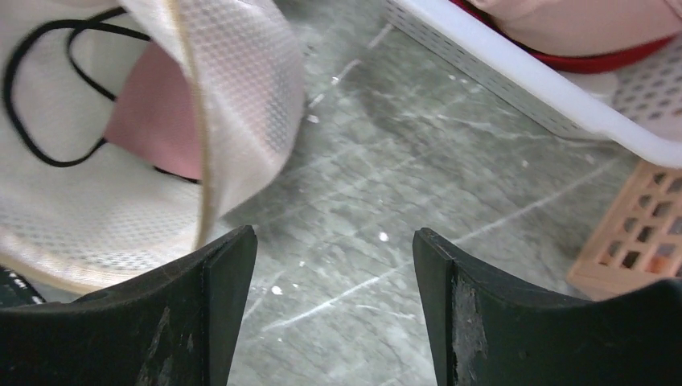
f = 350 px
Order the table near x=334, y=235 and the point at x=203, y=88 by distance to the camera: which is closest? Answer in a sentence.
Of the two, the table near x=334, y=235 and the point at x=203, y=88, the one nearest the camera is the point at x=203, y=88.
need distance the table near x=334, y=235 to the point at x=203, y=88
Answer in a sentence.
Going straight from the table near x=334, y=235 to the point at x=203, y=88 covers 17.3 cm.
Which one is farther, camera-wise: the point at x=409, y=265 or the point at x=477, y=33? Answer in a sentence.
Of the point at x=409, y=265 and the point at x=477, y=33, the one farther from the camera is the point at x=409, y=265.
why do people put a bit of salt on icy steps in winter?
to melt the ice
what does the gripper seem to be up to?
it's hard to say for sure, but it may be moving things between the containers, and there's nothing visible between its fingers right now.
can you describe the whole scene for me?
two black gripper fingers reach in from the bottom over a grey, veined surface. on the left is an open whitish container with something pinkish and a black cord-like loop in it, and at the top right is a white bin holding pink and red things. a peach-orange piece with a grid of holes sits at the right edge.
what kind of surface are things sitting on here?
they're on a grey surface with thin pale lines running across it, a bit like marble.
